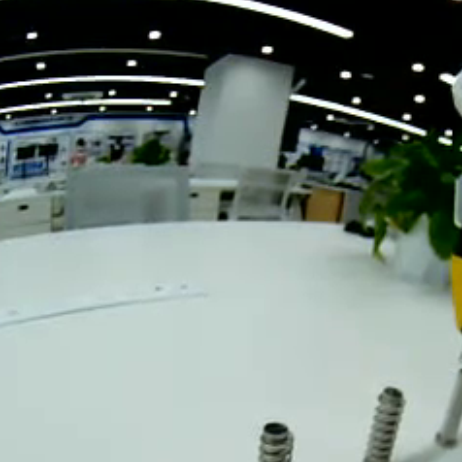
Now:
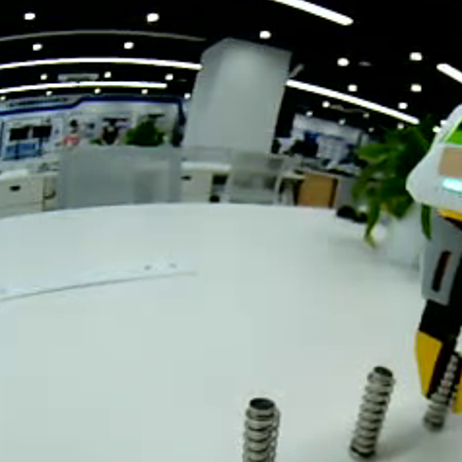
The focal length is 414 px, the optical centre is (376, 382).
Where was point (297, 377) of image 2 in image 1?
[309, 401]
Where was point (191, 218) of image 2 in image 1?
[200, 236]
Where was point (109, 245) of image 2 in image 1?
[119, 266]
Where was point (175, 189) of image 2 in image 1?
[183, 206]
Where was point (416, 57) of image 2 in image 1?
[418, 68]
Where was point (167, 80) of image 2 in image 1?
[172, 97]
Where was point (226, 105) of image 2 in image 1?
[231, 121]
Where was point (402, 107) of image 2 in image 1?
[407, 119]
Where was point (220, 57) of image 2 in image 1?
[223, 73]
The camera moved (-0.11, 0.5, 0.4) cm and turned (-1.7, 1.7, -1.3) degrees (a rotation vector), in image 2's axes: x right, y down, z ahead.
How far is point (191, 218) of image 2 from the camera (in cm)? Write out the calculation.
Same point in image 1: (200, 236)
Lens distortion: too large to triangulate
Depth ≈ 77.2 cm
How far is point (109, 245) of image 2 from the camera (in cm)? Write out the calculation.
Same point in image 1: (119, 266)
Lens distortion: too large to triangulate
Depth ≈ 51.7 cm
